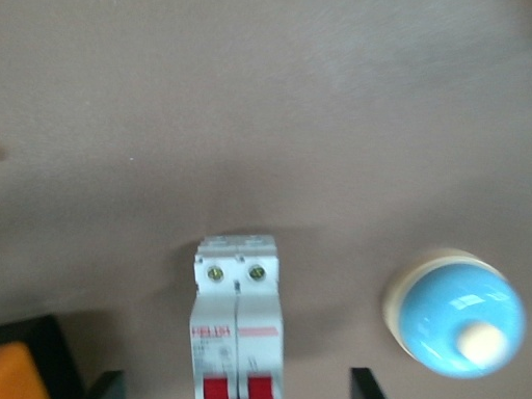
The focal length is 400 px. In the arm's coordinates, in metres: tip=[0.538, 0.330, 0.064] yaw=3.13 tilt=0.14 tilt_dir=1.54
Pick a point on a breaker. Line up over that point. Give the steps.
Breaker: pixel (236, 336)
Going straight down, the gripper lands at: (237, 378)
Offset right in the picture ≈ 0.000 m
Offset up in the picture ≈ 0.022 m
Picture right, in the arm's axes = (cos(yaw), sin(yaw)) = (cos(3.13), sin(3.13)) = (-1.000, 0.012)
Picture up, in the arm's axes = (-sin(yaw), cos(yaw)) = (-0.012, -1.000)
Move = offset right * picture right + offset up * picture up = 0.000 * (-1.000, 0.012) + 0.022 * (-0.012, -1.000) = (0.000, -0.022) m
Goal = tip + move = (0.538, 0.330) + (0.000, -0.022) = (0.538, 0.308) m
Length of the move = sqrt(0.000^2 + (-0.022)^2) = 0.022 m
Already lined up (within 0.02 m)? 0.022 >= 0.02, so no
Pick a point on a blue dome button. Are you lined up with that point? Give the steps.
Blue dome button: pixel (454, 325)
Going straight down, the gripper lands at: (237, 378)
Offset right in the picture ≈ 0.099 m
Offset up in the picture ≈ 0.010 m
Picture right, in the arm's axes = (cos(yaw), sin(yaw)) = (cos(3.13), sin(3.13)) = (-1.000, 0.012)
Picture up, in the arm's axes = (-sin(yaw), cos(yaw)) = (-0.012, -1.000)
Move = offset right * picture right + offset up * picture up = 0.099 * (-1.000, 0.012) + 0.010 * (-0.012, -1.000) = (-0.099, -0.009) m
Goal = tip + move = (0.538, 0.330) + (-0.099, -0.009) = (0.439, 0.321) m
Length of the move = sqrt((-0.099)^2 + (-0.009)^2) = 0.099 m
Lined up (within 0.02 m)? 0.099 >= 0.02, so no
